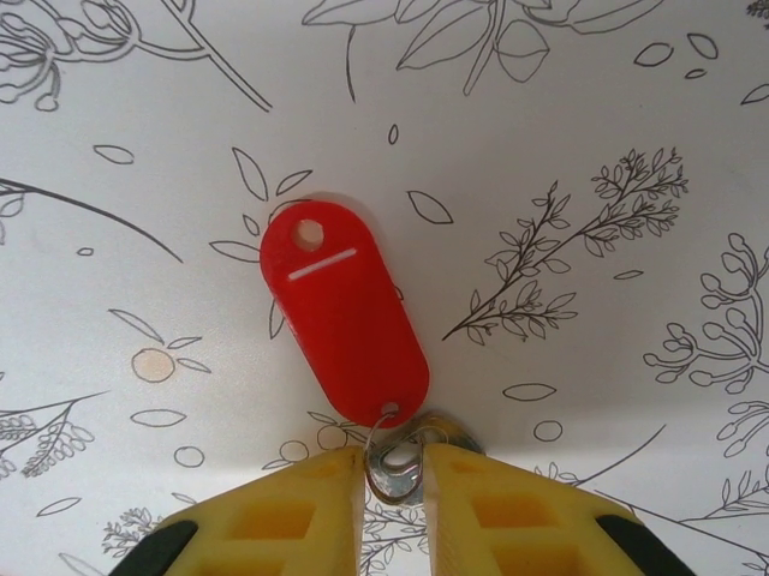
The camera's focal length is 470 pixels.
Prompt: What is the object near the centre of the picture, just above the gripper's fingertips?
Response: A key tag

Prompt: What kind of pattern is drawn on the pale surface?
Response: Leaves, sprigs and other plants

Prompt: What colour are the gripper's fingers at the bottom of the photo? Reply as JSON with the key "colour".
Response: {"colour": "yellow"}

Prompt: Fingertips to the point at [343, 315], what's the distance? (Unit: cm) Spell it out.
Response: three centimetres

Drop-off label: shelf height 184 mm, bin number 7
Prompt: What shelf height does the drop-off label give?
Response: 184 mm

